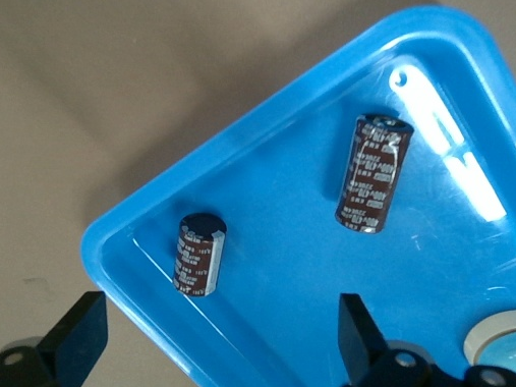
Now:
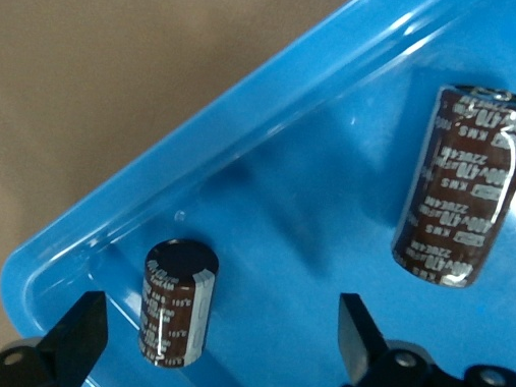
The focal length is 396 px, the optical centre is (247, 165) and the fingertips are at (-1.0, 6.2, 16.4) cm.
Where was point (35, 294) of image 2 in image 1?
[103, 253]
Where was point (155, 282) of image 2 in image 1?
[187, 238]
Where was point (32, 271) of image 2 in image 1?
[102, 236]
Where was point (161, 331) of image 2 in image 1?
[191, 271]
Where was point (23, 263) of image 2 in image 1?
[97, 231]
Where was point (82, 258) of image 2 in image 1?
[131, 228]
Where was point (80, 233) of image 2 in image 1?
[136, 211]
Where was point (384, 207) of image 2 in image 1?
[329, 187]
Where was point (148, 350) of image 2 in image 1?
[181, 285]
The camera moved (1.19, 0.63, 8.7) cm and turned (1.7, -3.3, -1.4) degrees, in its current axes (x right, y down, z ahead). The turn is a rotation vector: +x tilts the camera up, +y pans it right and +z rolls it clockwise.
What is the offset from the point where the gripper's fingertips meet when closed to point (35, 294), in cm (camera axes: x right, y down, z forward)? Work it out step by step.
Match in image 1: (103, 253)
Lens distortion: small
With the camera's turn undone = (103, 253) rotated by (-1.7, 3.3, 1.4) degrees = (125, 260)
Shift in x = 125 - 35 = 90 px
Pixels from centre = 125 - 247 = -122 px
Depth = (focal length × move right - pixels from centre × move ahead) / shift = (396 × 1.19 - (-122) × 8.7) / 90 = (471.24 - (-1061.4)) / 90 = 1532.64 / 90 = 17.0 cm
Right of the camera = (x - centre x) × depth / focal length = (35 - 247) × 17.0 / 396 = -9.1 cm
Down from the camera = (y - centre y) × depth / focal length = (294 - 165) × 17.0 / 396 = 5.5 cm
Offset = (right, down, depth) - fingertips = (-9.1, 5.5, 17.0) - (-1.0, 6.2, 16.4) = (-8.1, -0.7, 0.6) cm
Between the fingers? no
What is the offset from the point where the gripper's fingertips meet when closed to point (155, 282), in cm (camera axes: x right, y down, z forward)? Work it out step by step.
Match in image 1: (187, 238)
Lens distortion: small
With the camera's turn undone = (187, 238) rotated by (-1.7, 3.3, 1.4) degrees = (208, 248)
Shift in x = 208 - 155 = 53 px
Pixels from centre = 208 - 247 = -39 px
Depth = (focal length × move right - pixels from centre × move ahead) / shift = (396 × 1.19 - (-39) × 8.7) / 53 = (471.24 - (-339.3)) / 53 = 810.54 / 53 = 15.3 cm
Right of the camera = (x - centre x) × depth / focal length = (155 - 247) × 15.3 / 396 = -3.6 cm
Down from the camera = (y - centre y) × depth / focal length = (282 - 165) × 15.3 / 396 = 4.5 cm
Offset = (right, down, depth) - fingertips = (-3.6, 4.5, 15.3) - (-1.0, 6.2, 16.4) = (-2.6, -1.7, -1.1) cm
Between the fingers? no
